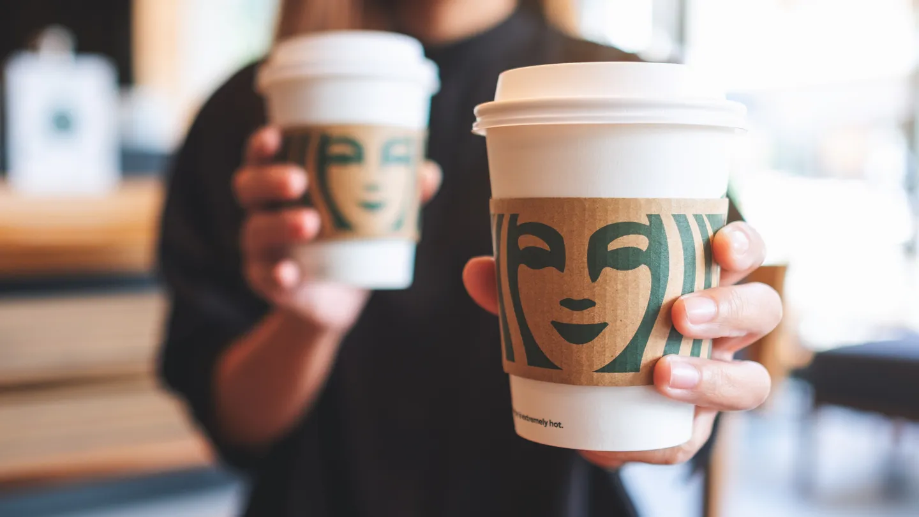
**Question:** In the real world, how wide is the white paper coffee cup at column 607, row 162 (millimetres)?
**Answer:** ~76 mm

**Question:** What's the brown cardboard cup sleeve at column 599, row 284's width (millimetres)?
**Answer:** ~81 mm

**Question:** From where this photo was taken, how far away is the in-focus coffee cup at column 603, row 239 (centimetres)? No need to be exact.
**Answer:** ~37 cm

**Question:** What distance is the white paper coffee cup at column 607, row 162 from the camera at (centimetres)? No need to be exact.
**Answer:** ~37 cm

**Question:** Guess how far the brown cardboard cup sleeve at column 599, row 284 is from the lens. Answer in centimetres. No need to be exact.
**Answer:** ~37 cm

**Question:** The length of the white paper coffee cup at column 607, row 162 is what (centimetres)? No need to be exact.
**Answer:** ~13 cm

